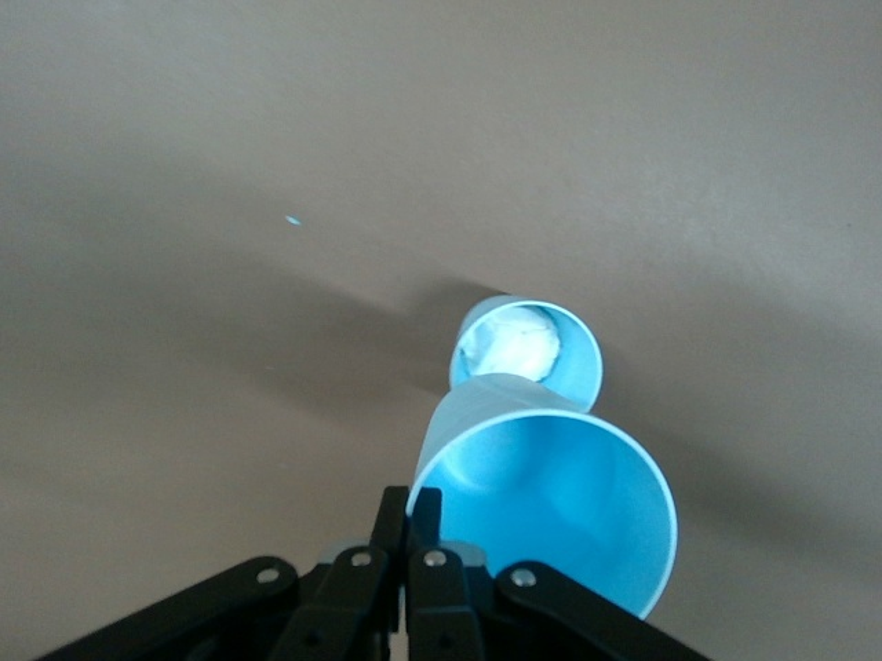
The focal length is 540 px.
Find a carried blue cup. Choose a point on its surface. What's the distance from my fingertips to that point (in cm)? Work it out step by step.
Where the fingertips would meet: pixel (411, 538), depth ≈ 16.4 cm
Carried blue cup: pixel (553, 350), depth ≈ 34.4 cm
Forward = object depth − fingertip depth = 34.4 − 16.4 = 18.0 cm
Right of the fingertips ≈ 8.0 cm
Down from the fingertips ≈ -5.3 cm
Distance = √(forward² + right² + down²) = √(18.0² + 8.0² + (-5.3)²) = 20.4 cm
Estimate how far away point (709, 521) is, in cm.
38.3
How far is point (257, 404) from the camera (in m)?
0.351
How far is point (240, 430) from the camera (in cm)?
35.4
